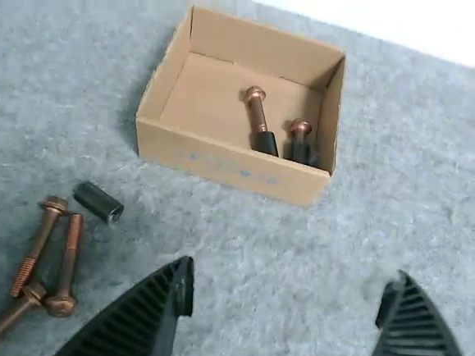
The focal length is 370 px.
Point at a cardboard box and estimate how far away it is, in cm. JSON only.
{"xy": [221, 160], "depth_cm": 29.1}
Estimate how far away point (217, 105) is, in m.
0.36
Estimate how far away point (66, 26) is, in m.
0.38
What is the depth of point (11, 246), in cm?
26.8
